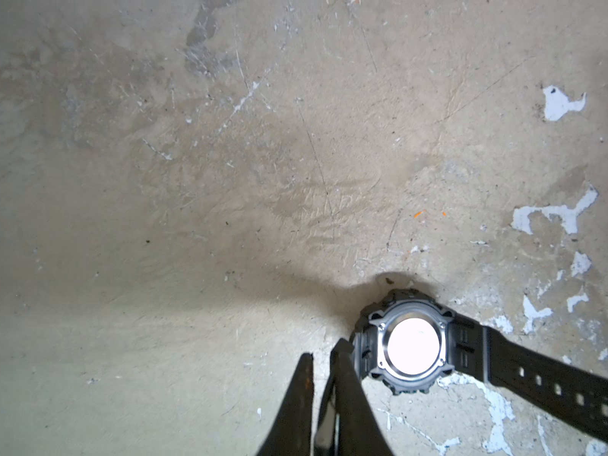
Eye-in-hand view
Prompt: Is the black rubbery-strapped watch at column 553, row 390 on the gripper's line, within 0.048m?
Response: No.

